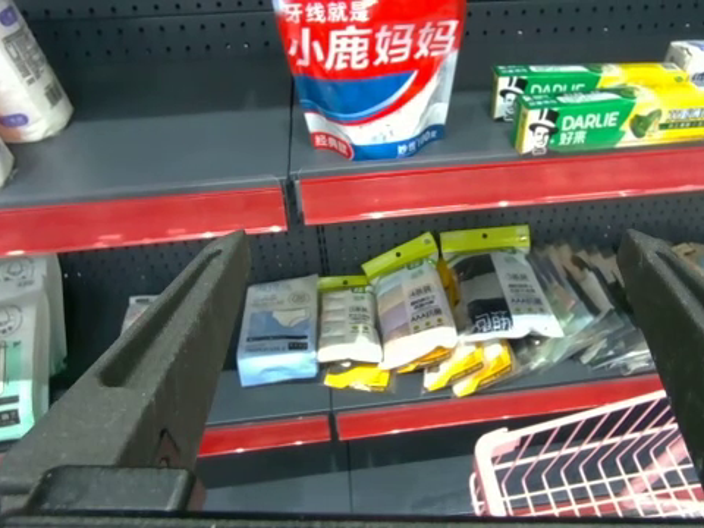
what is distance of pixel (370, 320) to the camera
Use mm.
793 millimetres
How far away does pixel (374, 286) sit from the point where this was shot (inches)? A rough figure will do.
33 inches
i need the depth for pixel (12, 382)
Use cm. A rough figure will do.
72 centimetres
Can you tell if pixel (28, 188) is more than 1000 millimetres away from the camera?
no
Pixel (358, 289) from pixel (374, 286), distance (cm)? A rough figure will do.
3 centimetres
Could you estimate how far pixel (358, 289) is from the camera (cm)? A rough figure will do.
84 centimetres
